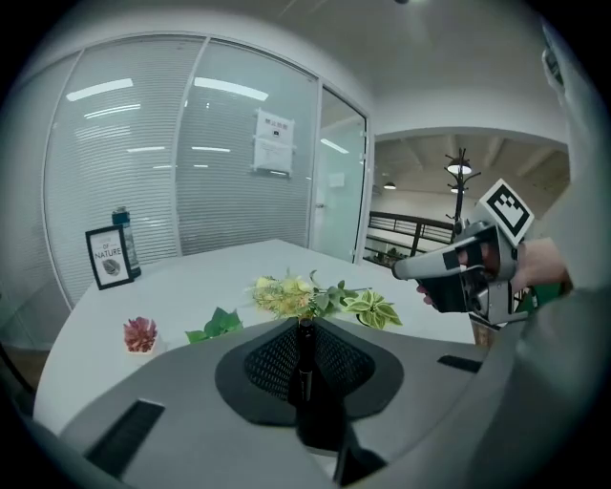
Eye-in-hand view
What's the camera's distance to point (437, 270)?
12.2 cm.
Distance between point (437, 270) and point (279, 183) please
117.0 cm.
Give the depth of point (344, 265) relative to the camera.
59.5 cm.
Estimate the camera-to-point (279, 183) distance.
110.1 cm.
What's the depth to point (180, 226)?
74.5 cm.
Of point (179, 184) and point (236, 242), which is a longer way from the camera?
Point (236, 242).
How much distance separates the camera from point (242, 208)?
97.6 cm.
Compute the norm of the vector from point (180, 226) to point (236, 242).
39.4 cm.
